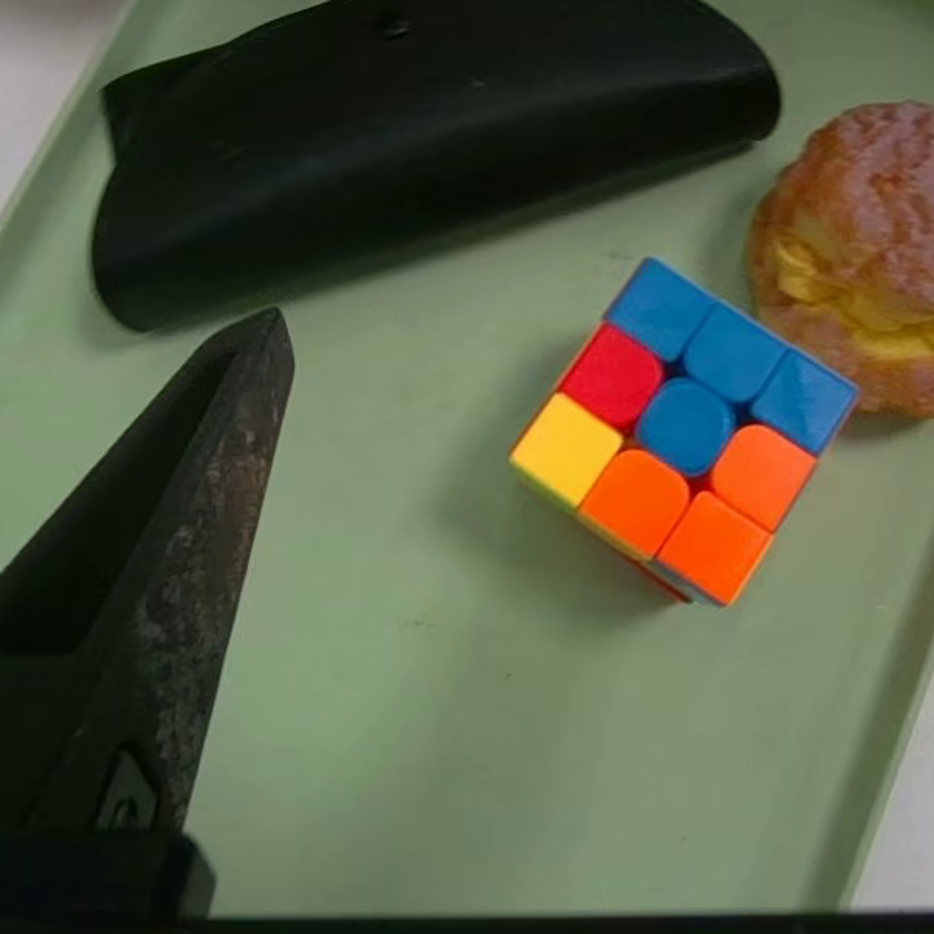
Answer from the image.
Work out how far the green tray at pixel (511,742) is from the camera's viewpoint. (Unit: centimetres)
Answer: About 25.3 centimetres.
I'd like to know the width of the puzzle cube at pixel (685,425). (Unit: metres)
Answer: About 0.055 metres.
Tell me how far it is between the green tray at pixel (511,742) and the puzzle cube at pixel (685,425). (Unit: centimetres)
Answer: About 10.0 centimetres.
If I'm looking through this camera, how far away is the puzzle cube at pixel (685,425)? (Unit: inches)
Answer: About 8.4 inches.
